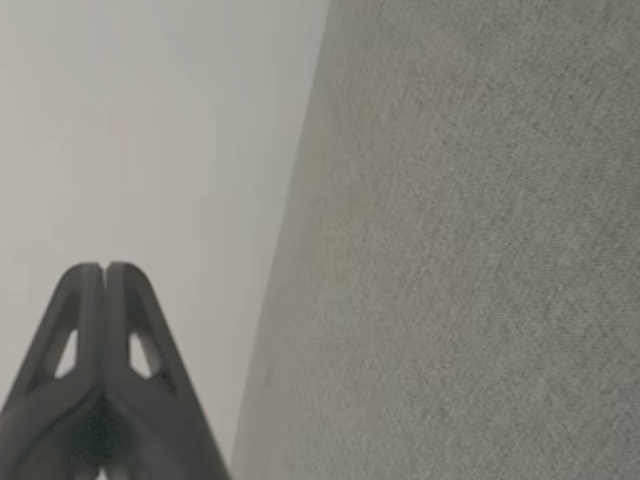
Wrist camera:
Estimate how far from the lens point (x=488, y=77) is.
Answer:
Approximately 21.2 centimetres.
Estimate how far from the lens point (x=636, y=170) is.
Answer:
Approximately 17.1 centimetres.
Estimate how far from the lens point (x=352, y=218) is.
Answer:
Approximately 29.3 centimetres.
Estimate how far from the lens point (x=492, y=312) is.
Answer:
Approximately 21.4 centimetres.
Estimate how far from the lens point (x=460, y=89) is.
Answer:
Approximately 22.3 centimetres.
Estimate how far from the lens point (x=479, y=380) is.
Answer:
Approximately 22.2 centimetres.
